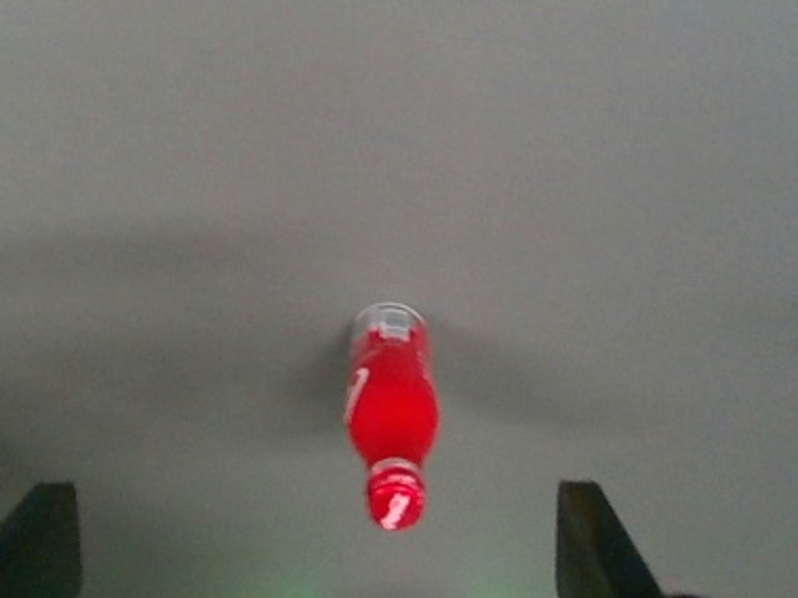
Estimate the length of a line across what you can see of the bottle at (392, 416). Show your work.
Real size ≈ 4.8 cm
Endpoints: (346, 416), (436, 416)
Apparent size = 436 - 346 = 90 px
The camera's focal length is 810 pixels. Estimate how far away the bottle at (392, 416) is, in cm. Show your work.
Depth = focal length × real size / apparent size = 810 × 4.8 / 90 = 43.2 cm
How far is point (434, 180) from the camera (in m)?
0.52
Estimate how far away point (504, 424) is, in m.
0.57
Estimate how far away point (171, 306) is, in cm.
54.0
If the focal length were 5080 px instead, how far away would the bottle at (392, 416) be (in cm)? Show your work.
Depth = focal length × real size / apparent size = 5080 × 4.8 / 90 = 270.9 cm
